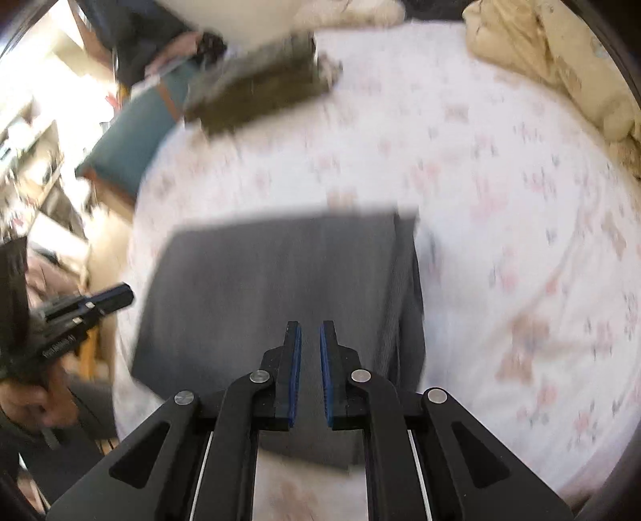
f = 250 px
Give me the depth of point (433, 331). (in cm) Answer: 18.3
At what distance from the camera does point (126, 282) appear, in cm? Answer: 38.3
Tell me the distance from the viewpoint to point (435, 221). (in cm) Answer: 22.1
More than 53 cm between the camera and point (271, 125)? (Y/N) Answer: N
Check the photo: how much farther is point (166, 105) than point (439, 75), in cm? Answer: 27.9
